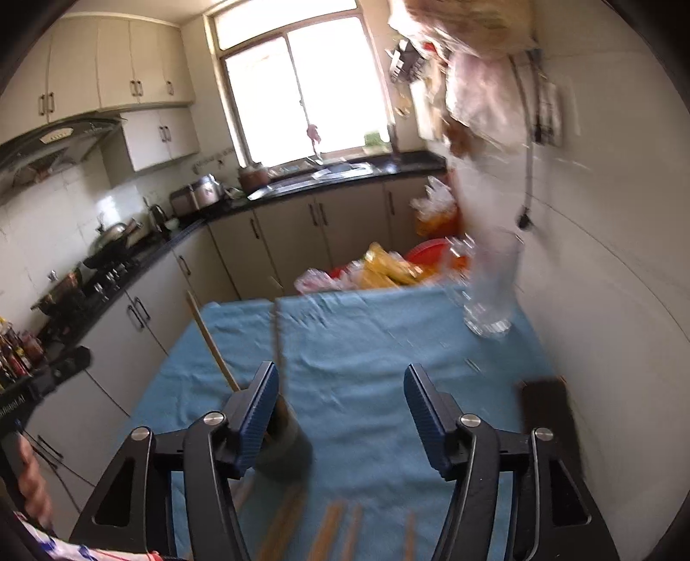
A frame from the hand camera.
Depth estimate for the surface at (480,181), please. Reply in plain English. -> The distance between the lens and the surface at (480,181) is 29.4 inches.
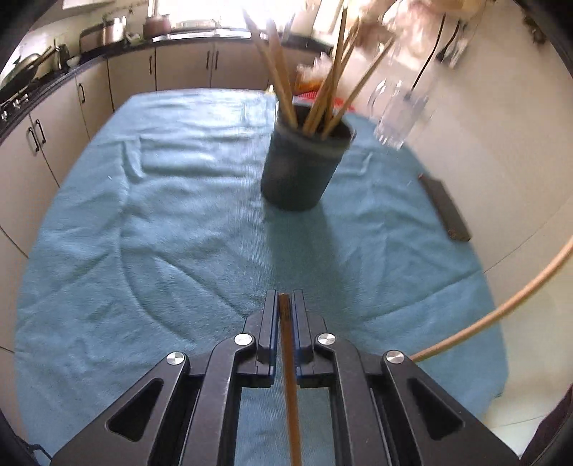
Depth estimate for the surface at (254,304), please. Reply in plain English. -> The distance between the lens and the surface at (254,304) is 7.2 inches.
